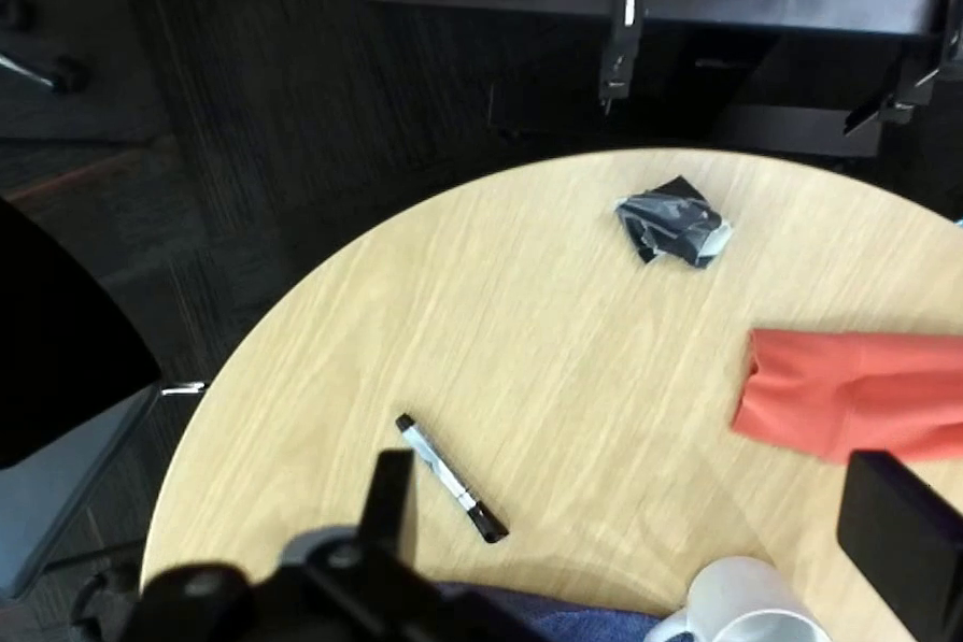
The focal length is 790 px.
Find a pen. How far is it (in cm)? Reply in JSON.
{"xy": [449, 471], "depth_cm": 66.7}
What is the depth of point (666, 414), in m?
0.654
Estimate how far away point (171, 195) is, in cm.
137.2
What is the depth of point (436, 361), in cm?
66.8
